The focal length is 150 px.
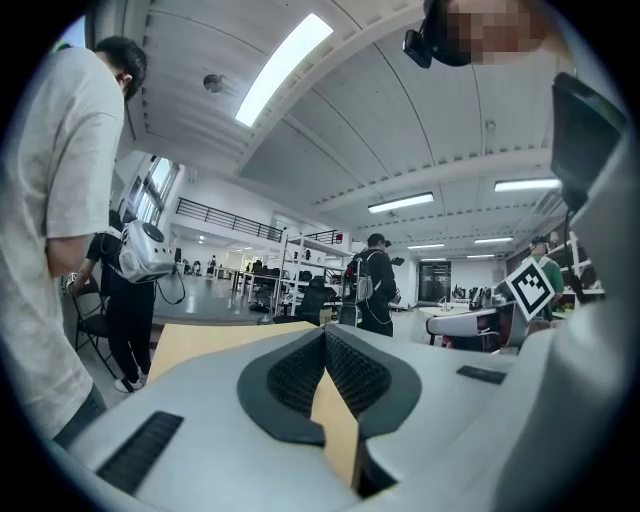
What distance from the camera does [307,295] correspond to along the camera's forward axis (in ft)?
7.495

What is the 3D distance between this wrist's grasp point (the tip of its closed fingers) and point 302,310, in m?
2.202

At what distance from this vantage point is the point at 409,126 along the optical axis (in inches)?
48.58

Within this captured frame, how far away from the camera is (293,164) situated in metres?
2.126

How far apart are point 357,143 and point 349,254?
2.442m

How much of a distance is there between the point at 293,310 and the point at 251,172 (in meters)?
2.488

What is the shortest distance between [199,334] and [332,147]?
227.9cm

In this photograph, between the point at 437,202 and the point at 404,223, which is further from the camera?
the point at 404,223

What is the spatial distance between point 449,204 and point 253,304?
4.509m

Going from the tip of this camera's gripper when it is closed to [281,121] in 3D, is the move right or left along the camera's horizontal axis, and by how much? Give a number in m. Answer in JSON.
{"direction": "left", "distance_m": 0.481}

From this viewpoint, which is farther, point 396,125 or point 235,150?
point 235,150

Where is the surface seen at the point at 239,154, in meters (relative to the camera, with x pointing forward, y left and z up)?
(1.890, 1.267, 1.550)

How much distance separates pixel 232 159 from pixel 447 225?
5118mm

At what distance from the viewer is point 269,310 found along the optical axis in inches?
104.33

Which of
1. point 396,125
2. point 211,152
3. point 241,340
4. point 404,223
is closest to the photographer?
point 241,340

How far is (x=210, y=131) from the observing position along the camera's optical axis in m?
1.397

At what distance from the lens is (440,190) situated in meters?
2.179

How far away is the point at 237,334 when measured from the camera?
711mm

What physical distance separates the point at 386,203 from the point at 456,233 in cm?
339.9

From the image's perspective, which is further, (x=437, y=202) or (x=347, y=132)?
(x=437, y=202)

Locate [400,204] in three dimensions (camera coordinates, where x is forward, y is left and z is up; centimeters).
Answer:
(226.3, -129.1, 84.3)

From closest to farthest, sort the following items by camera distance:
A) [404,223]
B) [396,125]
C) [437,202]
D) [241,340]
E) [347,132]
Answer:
[241,340] → [396,125] → [347,132] → [437,202] → [404,223]

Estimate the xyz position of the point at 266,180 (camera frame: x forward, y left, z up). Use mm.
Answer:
(2521, 1027, 1383)

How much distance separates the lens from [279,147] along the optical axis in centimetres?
179.2

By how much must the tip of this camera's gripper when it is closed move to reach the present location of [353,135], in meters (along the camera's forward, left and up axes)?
(1.407, -0.367, 1.499)

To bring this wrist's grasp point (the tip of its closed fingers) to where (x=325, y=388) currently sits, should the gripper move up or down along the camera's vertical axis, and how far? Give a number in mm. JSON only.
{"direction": "down", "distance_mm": 398}

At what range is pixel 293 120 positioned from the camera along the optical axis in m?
1.270
